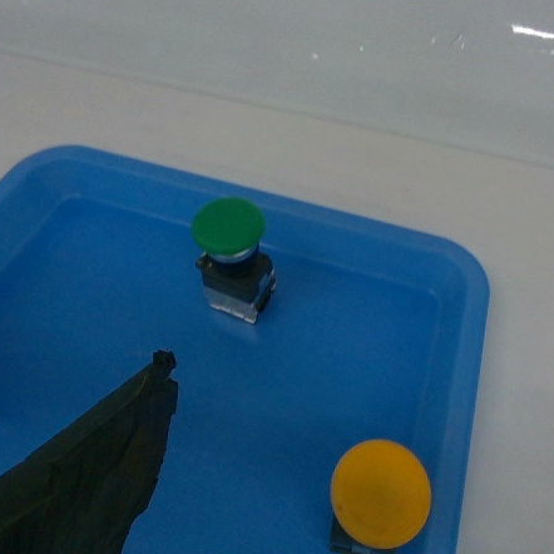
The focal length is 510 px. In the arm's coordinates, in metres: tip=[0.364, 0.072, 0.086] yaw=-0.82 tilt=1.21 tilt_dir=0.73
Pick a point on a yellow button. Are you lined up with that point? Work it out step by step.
Yellow button: pixel (379, 495)
Spot straight below the gripper: (345, 513)
Offset right in the image ≈ 0.014 m
Offset up in the image ≈ 0.008 m
Image right, in the arm's axes = (cos(yaw), sin(yaw)) = (cos(-0.82), sin(-0.82)) = (0.682, -0.731)
Image up, in the arm's axes = (-sin(yaw), cos(yaw)) = (0.731, 0.682)
Move = offset right * image right + offset up * image up = 0.014 * (0.682, -0.731) + 0.008 * (0.731, 0.682) = (0.015, -0.005) m
Target = tip + move = (0.364, 0.072) + (0.015, -0.005) = (0.379, 0.067) m
Length of the move = sqrt(0.015^2 + (-0.005)^2) = 0.016 m
Lined up (within 0.02 m)? 0.016 < 0.02, so yes
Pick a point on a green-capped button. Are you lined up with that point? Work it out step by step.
Green-capped button: pixel (228, 229)
Spot straight below the gripper: (345, 513)
Offset right in the image ≈ -0.063 m
Offset up in the image ≈ 0.137 m
Image right, in the arm's axes = (cos(yaw), sin(yaw)) = (cos(-0.82), sin(-0.82)) = (0.682, -0.731)
Image up, in the arm's axes = (-sin(yaw), cos(yaw)) = (0.731, 0.682)
Move = offset right * image right + offset up * image up = -0.063 * (0.682, -0.731) + 0.137 * (0.731, 0.682) = (0.057, 0.139) m
Target = tip + move = (0.364, 0.072) + (0.057, 0.139) = (0.421, 0.211) m
Length of the move = sqrt(0.057^2 + 0.139^2) = 0.150 m
Lined up (within 0.02 m)? 0.150 >= 0.02, so no
